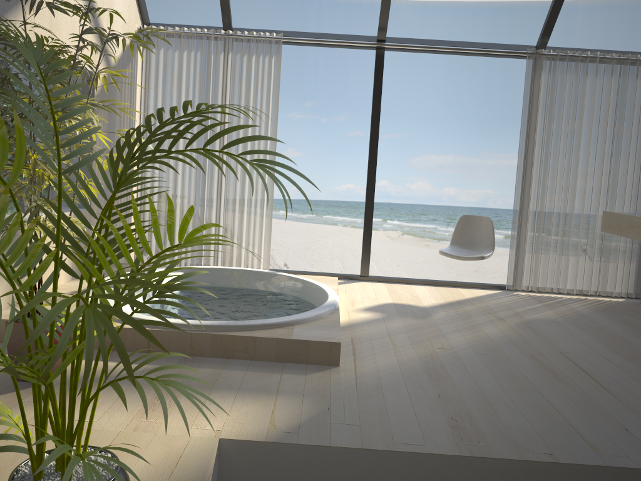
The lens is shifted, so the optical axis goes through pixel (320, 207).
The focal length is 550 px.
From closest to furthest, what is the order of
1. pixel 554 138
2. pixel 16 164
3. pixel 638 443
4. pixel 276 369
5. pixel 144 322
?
pixel 16 164 → pixel 144 322 → pixel 638 443 → pixel 276 369 → pixel 554 138

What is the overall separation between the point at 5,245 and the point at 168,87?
387 centimetres

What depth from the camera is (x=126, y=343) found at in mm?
2812

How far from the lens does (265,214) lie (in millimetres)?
4854

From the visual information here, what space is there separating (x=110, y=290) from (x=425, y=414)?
60.9 inches

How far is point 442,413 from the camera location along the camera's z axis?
7.63 ft

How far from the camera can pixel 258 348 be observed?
9.18 ft

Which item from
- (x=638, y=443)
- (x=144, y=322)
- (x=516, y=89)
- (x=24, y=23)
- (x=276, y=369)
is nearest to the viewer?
(x=144, y=322)

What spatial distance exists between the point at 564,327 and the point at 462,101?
1169 cm

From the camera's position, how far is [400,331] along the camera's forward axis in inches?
137

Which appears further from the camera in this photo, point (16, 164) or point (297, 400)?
point (297, 400)

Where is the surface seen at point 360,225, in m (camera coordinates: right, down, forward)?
(1.09, 0.51, 15.26)

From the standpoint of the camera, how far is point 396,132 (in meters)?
15.0

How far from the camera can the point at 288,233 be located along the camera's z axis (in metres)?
15.2

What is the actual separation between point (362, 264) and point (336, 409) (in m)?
2.70

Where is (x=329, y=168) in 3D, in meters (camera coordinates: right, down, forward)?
(0.25, -1.05, 15.13)

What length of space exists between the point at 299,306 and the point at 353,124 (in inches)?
458

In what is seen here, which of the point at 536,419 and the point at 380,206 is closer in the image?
the point at 536,419

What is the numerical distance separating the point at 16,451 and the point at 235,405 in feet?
3.63

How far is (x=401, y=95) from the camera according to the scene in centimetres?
1494

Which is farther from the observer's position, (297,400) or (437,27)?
(437,27)

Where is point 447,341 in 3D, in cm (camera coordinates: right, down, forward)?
(76, 81, 333)

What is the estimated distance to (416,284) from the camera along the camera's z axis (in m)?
4.95
